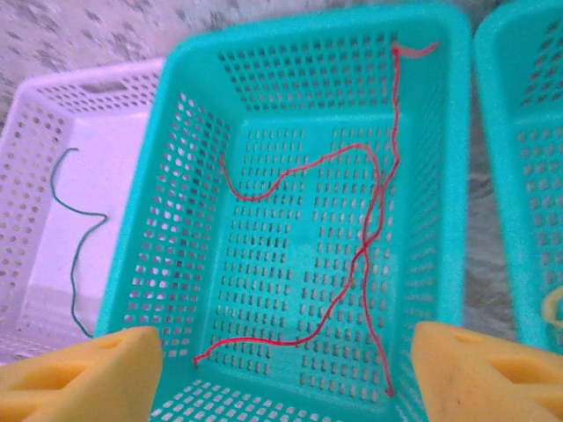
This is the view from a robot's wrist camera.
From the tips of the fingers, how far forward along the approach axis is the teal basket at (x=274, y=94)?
That'd be 30.3 centimeters.
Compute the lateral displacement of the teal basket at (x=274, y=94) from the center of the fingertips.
About 0.8 centimeters left, I think.
